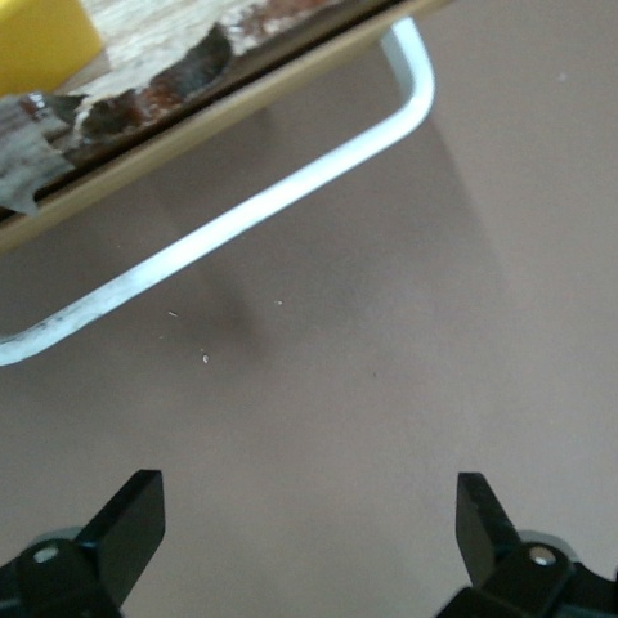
(1) The handle at <182, 246> is on the left or the right of the end effector?
Solution: left
(2) The block at <3, 46> is on the left or the right of the end effector?
Solution: left
(3) How much up-down offset separates the handle at <182, 246> from the TCP's approach line in the tool frame?
Solution: up 8 cm
